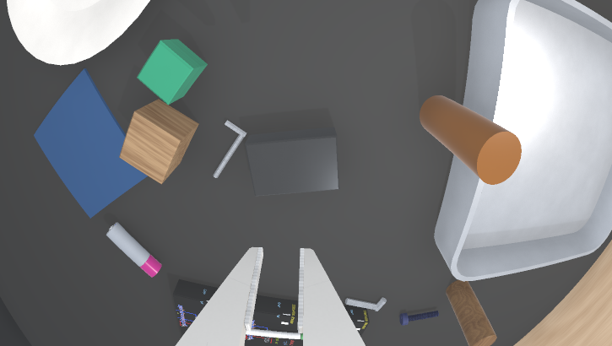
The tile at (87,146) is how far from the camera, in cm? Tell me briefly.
The tile at (87,146) sits about 20.6 cm away.
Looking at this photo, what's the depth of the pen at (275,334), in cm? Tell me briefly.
Estimated at 27.7 cm.
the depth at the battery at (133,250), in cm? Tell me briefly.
I'd say 24.2 cm.
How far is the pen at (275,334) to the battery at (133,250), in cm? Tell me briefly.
That's roughly 17.3 cm.
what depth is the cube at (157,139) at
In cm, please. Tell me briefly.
About 16.8 cm.
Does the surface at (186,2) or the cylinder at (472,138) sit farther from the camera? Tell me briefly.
The surface at (186,2) is the farther one.
